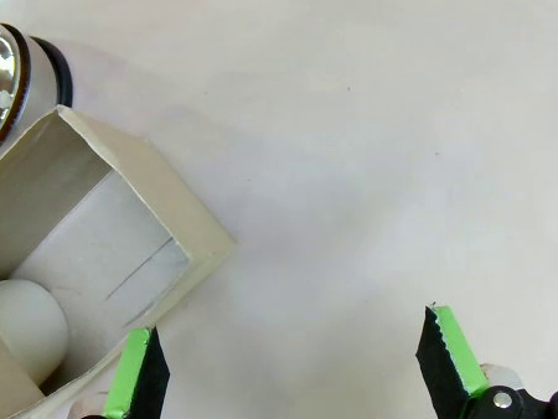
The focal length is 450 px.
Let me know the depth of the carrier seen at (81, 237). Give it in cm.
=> Roughly 25.5 centimeters from the viewpoint.
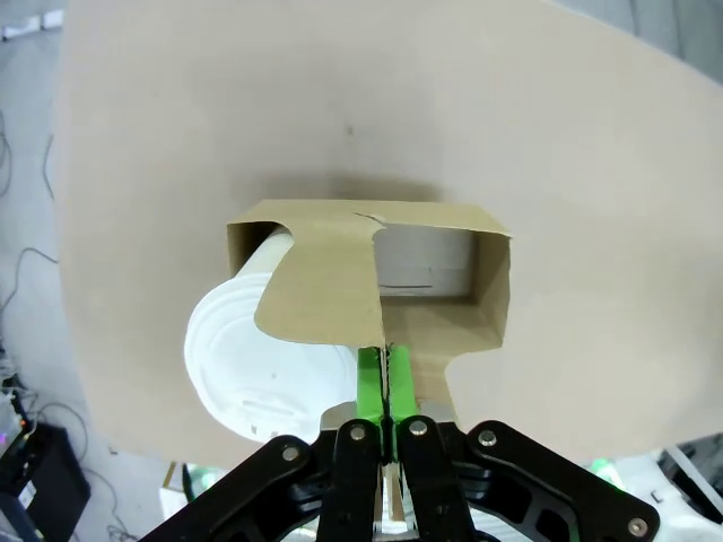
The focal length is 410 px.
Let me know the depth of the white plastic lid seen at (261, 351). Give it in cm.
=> Roughly 18.4 centimeters from the viewpoint.
